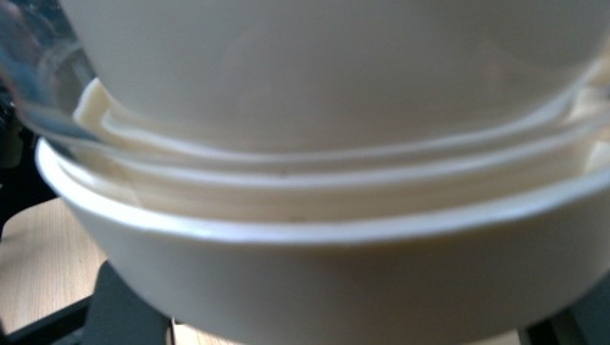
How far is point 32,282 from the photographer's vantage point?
0.27 metres

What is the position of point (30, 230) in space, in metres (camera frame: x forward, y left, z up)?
(0.332, 0.292, -0.061)

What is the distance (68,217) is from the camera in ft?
1.13

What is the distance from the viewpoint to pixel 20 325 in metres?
0.23

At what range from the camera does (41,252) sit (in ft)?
0.99

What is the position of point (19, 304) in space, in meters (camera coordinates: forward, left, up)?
(0.250, 0.229, -0.105)

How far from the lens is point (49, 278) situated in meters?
0.27

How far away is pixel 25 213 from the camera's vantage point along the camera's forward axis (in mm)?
360

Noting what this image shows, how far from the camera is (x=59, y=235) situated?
32.1 cm

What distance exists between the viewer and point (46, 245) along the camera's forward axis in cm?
30.9

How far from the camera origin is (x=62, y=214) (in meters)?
0.35
